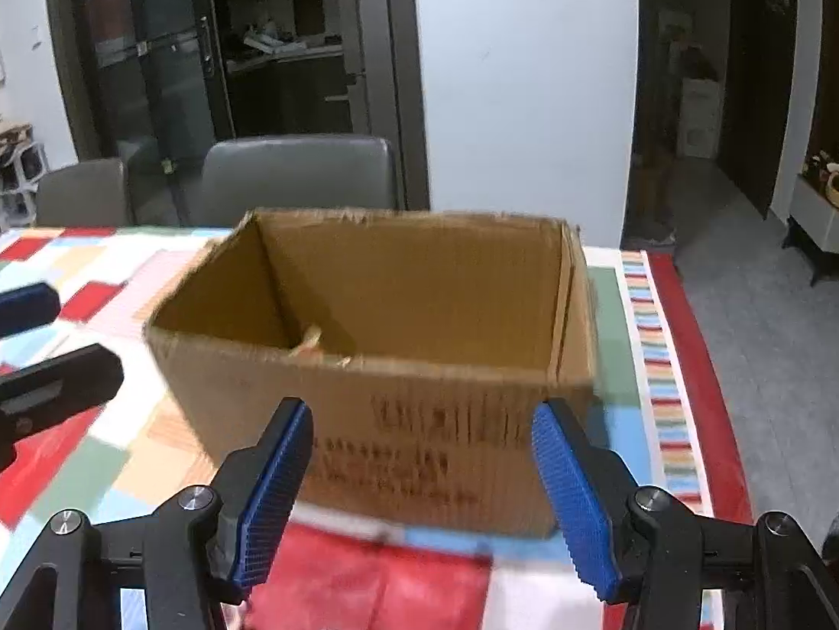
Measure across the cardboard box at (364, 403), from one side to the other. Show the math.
True span ≈ 20.1 cm
Edges: (354, 513), (384, 212)
Span in the image = √((384 − 354)² + (513 − 212)²) = 302 px
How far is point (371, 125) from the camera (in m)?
1.587
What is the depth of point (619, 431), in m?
0.329
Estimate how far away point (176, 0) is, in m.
1.309
